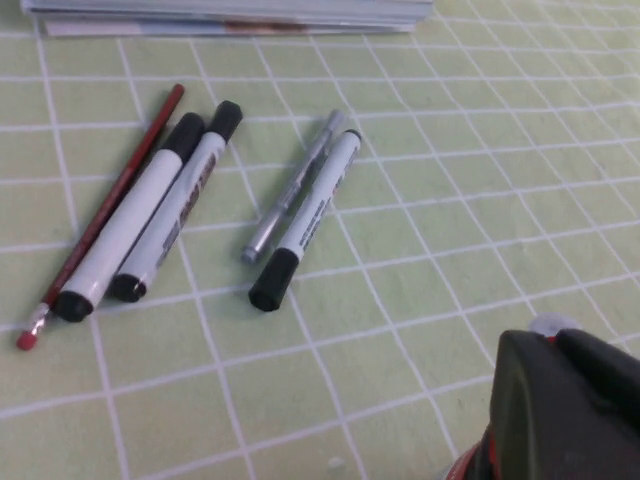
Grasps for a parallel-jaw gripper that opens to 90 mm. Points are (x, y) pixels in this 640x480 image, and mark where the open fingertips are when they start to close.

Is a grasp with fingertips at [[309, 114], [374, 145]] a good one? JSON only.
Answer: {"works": false, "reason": "slips"}

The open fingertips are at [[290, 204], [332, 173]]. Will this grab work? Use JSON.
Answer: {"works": false, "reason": "too_narrow"}

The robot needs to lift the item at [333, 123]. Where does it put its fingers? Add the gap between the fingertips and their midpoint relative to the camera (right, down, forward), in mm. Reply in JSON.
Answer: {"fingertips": [[267, 179], [344, 217]], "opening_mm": 50, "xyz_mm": [-4, -29, 352]}

